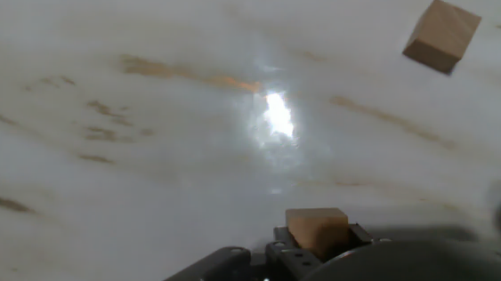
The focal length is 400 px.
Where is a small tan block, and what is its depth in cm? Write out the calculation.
Pixel: (447, 25)
Endpoints: (417, 23), (467, 48)
Apparent span = √((467 - 417)² + (48 - 23)²) = 56 px
True span ≈ 3.2 cm
Distance = focal length · true span / apparent span = 400 · 3.2 / 56 = 22.9 cm
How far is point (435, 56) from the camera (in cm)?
24.9
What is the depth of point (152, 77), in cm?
28.8
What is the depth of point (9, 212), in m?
0.293
